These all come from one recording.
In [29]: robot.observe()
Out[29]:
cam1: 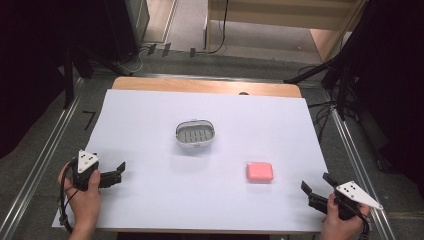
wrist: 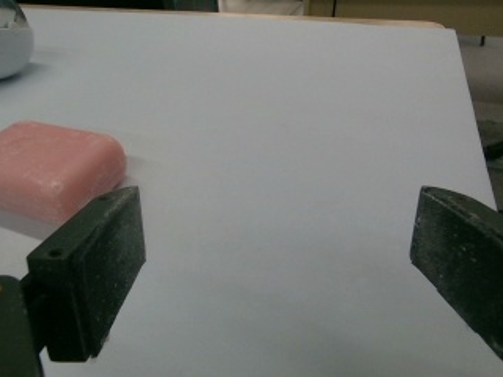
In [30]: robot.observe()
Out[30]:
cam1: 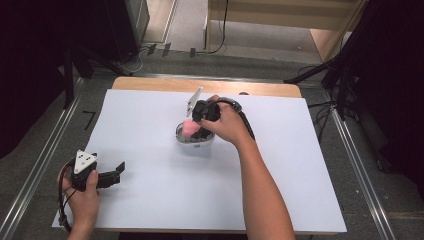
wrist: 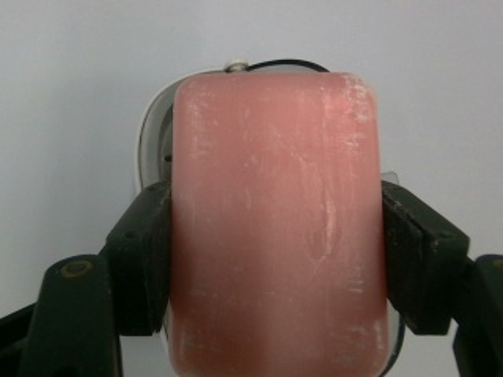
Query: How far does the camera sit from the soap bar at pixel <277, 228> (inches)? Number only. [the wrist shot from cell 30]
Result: 2.8
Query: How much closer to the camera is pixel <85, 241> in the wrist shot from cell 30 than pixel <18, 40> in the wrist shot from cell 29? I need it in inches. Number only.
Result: 5.6
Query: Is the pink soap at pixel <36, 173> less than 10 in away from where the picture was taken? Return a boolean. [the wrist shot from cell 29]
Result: true
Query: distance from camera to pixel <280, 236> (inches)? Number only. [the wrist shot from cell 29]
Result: 6.3
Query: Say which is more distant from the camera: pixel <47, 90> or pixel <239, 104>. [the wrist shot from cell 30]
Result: pixel <47, 90>
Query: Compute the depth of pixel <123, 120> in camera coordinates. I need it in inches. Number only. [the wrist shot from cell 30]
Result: 6.9
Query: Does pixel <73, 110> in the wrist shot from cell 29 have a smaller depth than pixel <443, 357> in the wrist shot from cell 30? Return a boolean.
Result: false
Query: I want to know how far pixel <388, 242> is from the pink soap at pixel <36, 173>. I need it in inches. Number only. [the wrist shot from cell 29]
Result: 6.6
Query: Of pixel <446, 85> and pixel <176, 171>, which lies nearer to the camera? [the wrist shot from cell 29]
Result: pixel <176, 171>
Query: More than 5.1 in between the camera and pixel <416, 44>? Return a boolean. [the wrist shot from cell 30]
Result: true
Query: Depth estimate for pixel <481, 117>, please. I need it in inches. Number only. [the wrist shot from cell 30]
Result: 7.6
